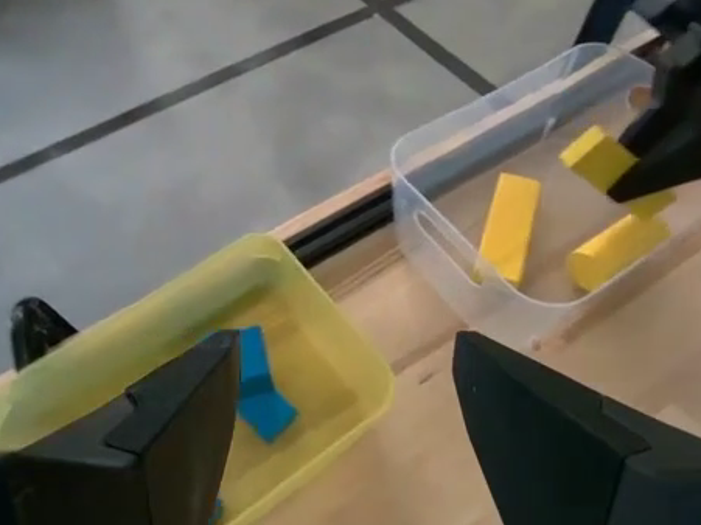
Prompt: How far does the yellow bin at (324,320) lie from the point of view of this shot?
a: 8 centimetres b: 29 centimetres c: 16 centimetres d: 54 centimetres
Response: b

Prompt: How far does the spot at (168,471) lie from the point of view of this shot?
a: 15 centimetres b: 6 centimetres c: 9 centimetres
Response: b

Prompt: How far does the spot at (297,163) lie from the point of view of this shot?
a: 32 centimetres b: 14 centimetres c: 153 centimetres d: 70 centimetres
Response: c

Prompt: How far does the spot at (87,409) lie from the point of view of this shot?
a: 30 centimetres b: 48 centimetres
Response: a

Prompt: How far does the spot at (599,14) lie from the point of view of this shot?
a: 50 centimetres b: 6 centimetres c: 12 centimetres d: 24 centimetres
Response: a

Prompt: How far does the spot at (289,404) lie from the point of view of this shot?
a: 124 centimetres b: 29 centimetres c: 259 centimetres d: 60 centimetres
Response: b

